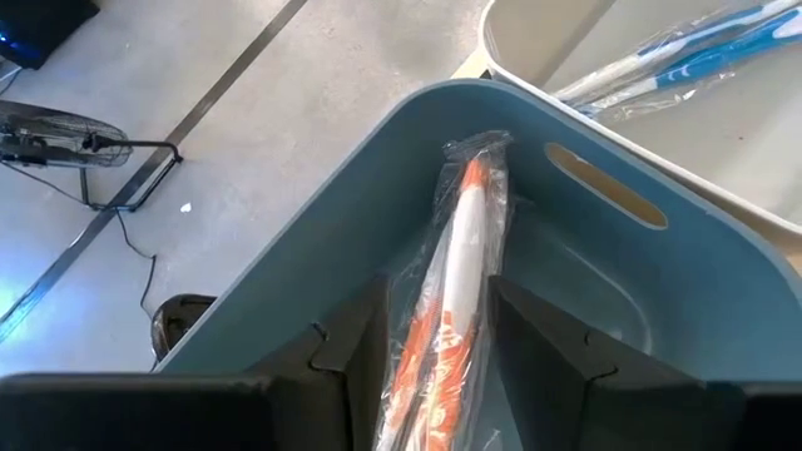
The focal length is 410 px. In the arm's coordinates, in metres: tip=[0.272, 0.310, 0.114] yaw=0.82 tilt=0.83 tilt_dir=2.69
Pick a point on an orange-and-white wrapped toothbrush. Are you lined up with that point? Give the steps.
Orange-and-white wrapped toothbrush: at (458, 271)
Where the gripper would land if it went straight down: (474, 334)
Gap right in the image ≈ -0.003 m
Gap up in the image ≈ 0.023 m
Image right, in the arm's axes = (cos(yaw), sin(yaw)) = (cos(0.82), sin(0.82)) = (0.682, 0.731)
Image up, in the arm's axes = (-sin(yaw), cos(yaw)) = (-0.731, 0.682)
Move = gap right × image right + gap up × image up = -0.003 × (0.682, 0.731) + 0.023 × (-0.731, 0.682) = (-0.019, 0.013) m
Goal = tip + move = (0.272, 0.310) + (-0.019, 0.013) = (0.253, 0.323) m
Distance to move = √((-0.019)² + 0.013²) = 0.023 m
Lined up (within 0.02 m)? 0.023 ≥ 0.02, so no
